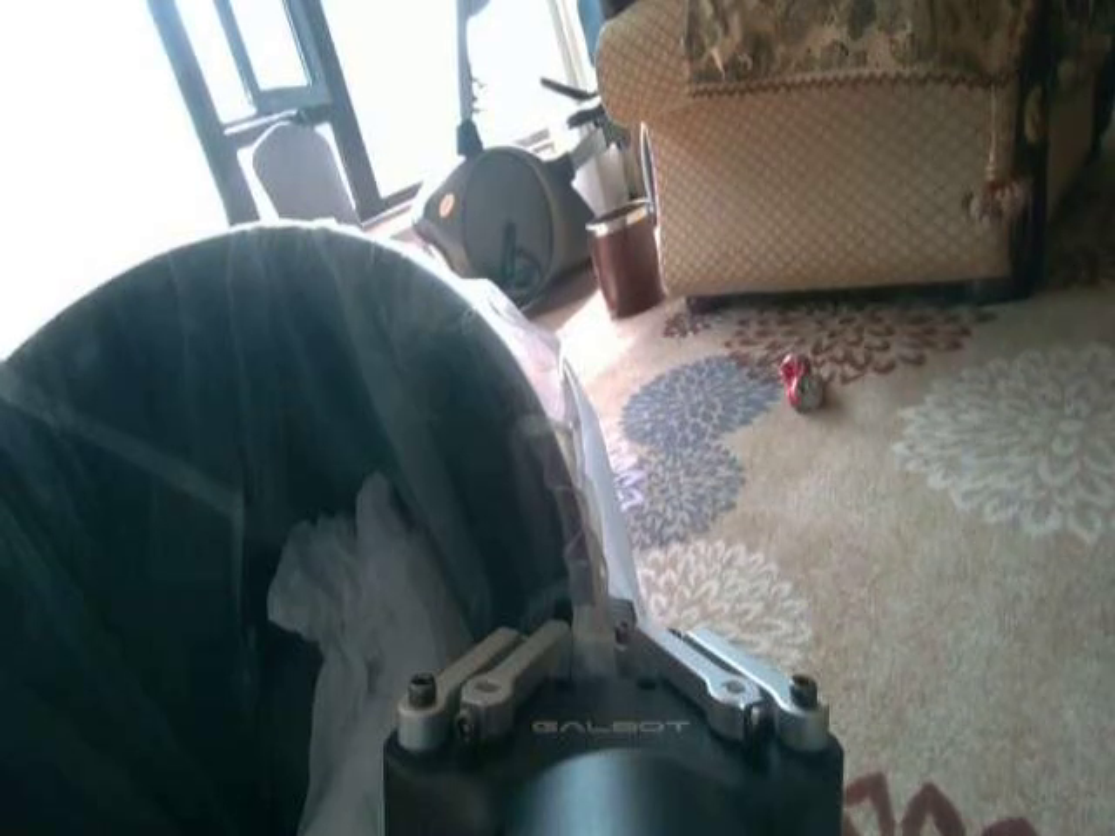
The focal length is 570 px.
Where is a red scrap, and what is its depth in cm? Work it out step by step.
Position in the image: (800, 380)
Opposite edges: (794, 354), (812, 410)
Apparent size = sqrt((812 - 794)**2 + (410 - 354)**2) = 59 px
Real size ~ 10.7 cm
Depth = focal length * real size / apparent size = 570 * 10.7 / 59 = 103.4 cm
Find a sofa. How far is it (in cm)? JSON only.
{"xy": [837, 155], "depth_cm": 123.7}
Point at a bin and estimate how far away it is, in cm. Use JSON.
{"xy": [244, 469], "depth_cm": 21.6}
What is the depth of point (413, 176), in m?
3.095
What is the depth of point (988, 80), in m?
0.902
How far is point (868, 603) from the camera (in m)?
0.689
